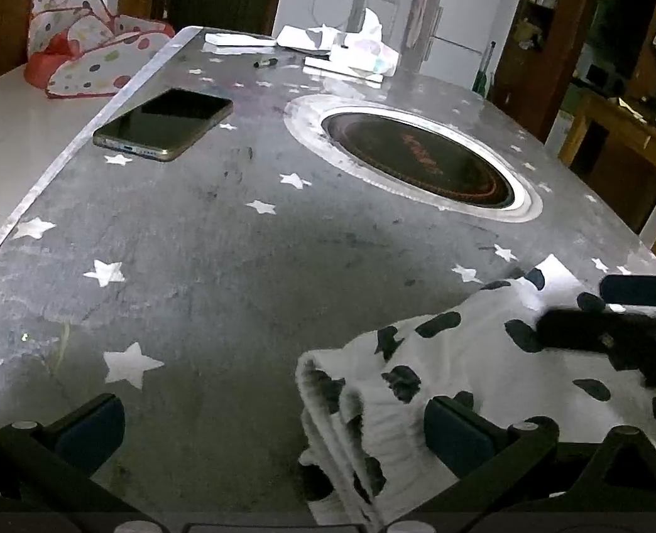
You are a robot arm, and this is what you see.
Query: Which has the larger depth value, pixel column 293, row 404 or pixel column 109, row 425? Tell me briefly.
Result: Pixel column 293, row 404, by depth.
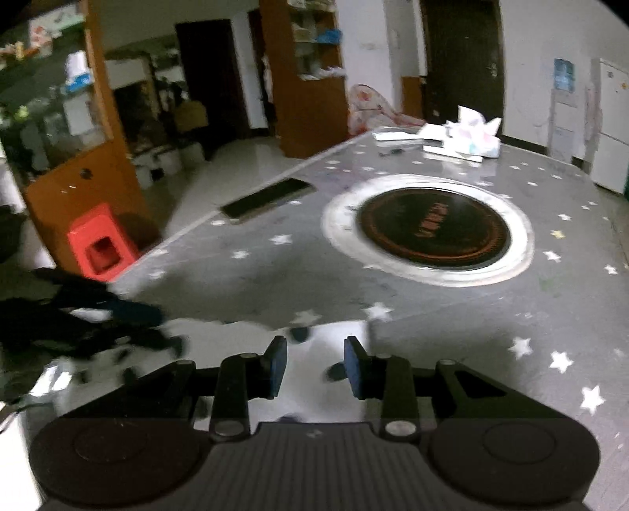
Query: Which has the larger depth value, pixel column 512, row 290 or pixel column 270, row 232? Tell me briefly.
Result: Pixel column 270, row 232, by depth.
